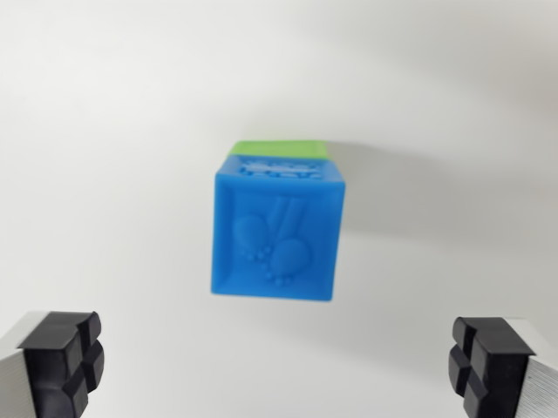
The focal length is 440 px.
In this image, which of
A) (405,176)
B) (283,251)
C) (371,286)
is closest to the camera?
(283,251)

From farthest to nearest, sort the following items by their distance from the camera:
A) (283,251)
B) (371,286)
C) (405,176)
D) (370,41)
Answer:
1. (371,286)
2. (405,176)
3. (370,41)
4. (283,251)

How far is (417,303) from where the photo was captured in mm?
308

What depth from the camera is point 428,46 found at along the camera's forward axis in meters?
0.261

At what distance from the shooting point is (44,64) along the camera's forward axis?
0.263m

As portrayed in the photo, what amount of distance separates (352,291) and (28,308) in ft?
0.737

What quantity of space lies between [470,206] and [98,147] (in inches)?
9.46

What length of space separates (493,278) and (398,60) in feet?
0.522

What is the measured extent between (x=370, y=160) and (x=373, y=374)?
158mm

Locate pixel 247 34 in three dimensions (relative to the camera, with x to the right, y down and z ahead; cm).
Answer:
(-2.3, -10.3, 25.9)

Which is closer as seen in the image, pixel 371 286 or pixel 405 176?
pixel 405 176

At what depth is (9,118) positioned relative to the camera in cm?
27.2

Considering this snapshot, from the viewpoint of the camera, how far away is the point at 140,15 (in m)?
0.256

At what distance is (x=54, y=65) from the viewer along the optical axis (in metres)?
0.263

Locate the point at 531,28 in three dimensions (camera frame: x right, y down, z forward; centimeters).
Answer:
(14.3, -10.6, 25.8)

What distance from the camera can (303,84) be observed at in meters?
0.267

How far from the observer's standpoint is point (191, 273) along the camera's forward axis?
11.84 inches

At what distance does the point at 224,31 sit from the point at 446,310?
0.234 m

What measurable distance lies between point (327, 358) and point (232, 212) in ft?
0.596

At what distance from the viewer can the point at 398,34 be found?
0.259 meters

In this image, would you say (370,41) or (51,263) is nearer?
(370,41)

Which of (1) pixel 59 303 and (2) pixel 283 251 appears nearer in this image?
(2) pixel 283 251

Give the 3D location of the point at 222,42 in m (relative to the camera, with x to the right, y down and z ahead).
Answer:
(-0.037, -0.099, 0.260)
